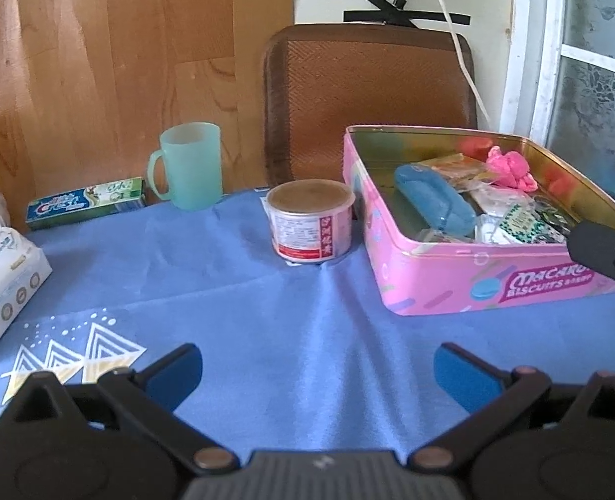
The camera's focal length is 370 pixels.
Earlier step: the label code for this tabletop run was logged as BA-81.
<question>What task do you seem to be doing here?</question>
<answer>I seem to be picking up or moving items on a table, though the exact goal isn't clear.</answer>
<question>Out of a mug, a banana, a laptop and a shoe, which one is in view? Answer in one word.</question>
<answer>Mug</answer>
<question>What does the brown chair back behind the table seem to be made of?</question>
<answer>It seems to be made of a woven or mesh-like material.</answer>
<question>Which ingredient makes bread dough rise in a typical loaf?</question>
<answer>Yeast</answer>
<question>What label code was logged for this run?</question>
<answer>It was BA-81.</answer>
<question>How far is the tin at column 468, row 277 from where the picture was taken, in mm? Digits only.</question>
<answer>267</answer>
